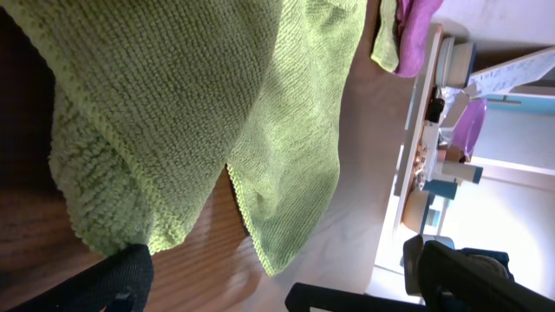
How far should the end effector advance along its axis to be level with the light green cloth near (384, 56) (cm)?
32
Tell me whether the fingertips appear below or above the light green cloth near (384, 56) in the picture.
below
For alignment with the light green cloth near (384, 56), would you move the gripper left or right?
right
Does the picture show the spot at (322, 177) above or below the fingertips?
above
